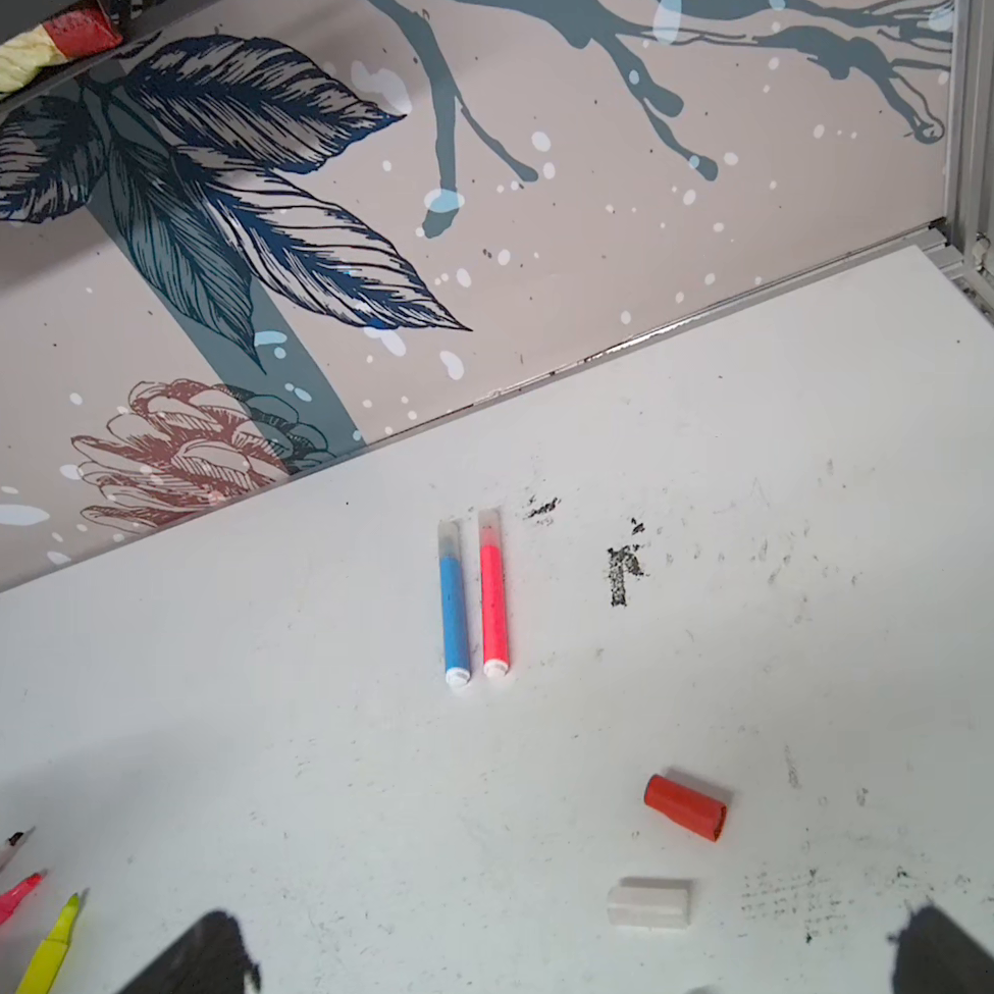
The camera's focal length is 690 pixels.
If the robot was trying to centre the whitish cap at (x=648, y=902), did its aim overshoot to the left?
=> yes
If a grasp were aimed at the exact centre of this view, on which side of the red cap at (x=686, y=805) would the gripper close, right or left?
=> left
